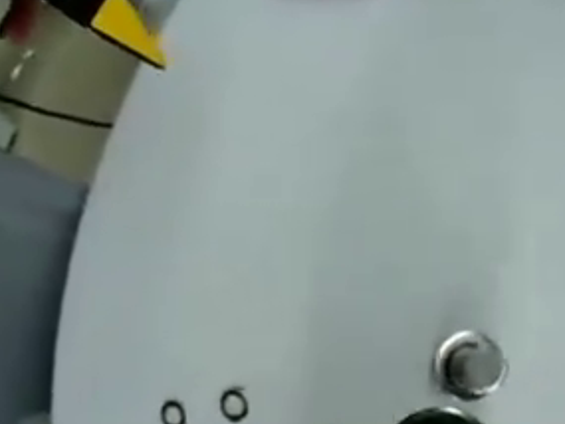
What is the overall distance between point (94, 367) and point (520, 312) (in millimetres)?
272

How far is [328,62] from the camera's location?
28.2 cm

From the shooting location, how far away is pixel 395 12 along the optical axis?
11.22 inches

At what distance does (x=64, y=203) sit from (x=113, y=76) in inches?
46.06

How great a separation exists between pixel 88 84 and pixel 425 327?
57.86 inches

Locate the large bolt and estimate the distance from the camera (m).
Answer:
(470, 363), 0.135 m

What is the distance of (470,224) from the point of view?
21.6 centimetres

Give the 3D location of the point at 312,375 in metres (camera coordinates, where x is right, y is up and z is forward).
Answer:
(0.013, -0.086, 0.213)

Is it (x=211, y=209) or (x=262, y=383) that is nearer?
(x=262, y=383)

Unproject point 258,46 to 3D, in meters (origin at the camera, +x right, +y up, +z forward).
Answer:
(-0.025, 0.125, 0.306)

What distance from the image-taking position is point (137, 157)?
0.988ft

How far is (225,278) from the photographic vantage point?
0.247 m

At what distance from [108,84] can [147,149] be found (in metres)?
1.179

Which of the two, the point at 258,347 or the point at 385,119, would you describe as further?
the point at 385,119

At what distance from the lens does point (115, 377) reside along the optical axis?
249mm

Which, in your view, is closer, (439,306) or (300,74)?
(439,306)

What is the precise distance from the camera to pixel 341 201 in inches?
9.53

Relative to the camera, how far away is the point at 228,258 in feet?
0.822
